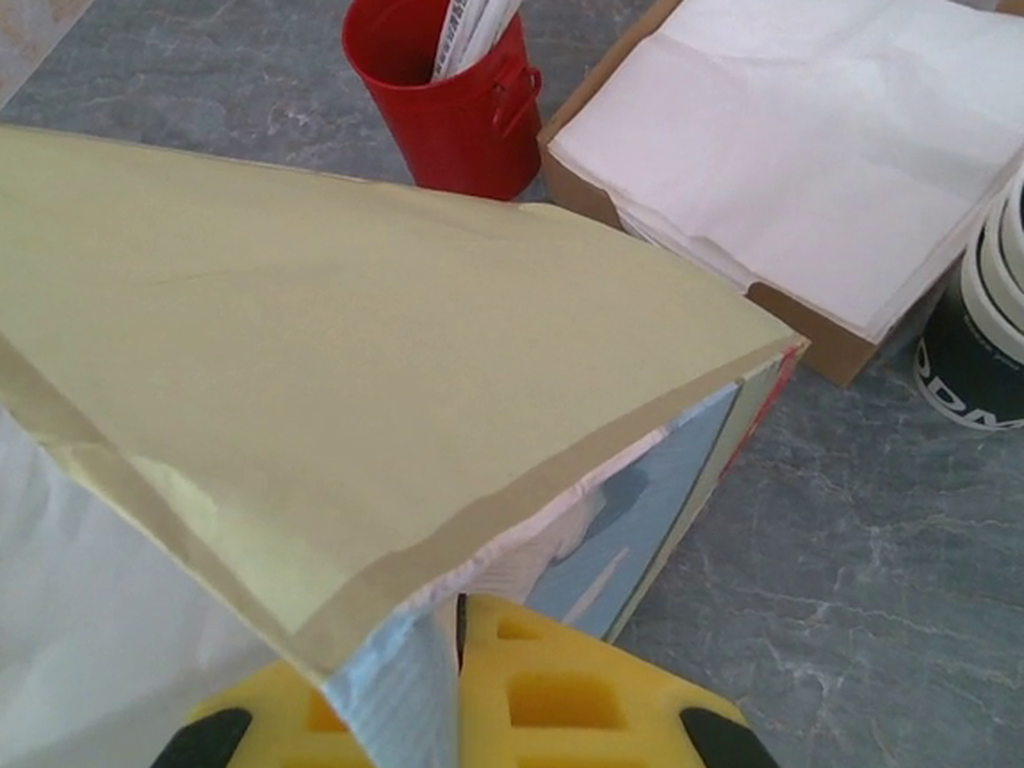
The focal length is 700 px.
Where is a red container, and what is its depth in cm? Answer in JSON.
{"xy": [463, 129], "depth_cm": 37.8}
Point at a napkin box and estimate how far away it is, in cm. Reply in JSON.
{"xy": [839, 355], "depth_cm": 33.3}
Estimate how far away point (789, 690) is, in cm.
31.7
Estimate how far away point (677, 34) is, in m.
0.409
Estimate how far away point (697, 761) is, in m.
0.056
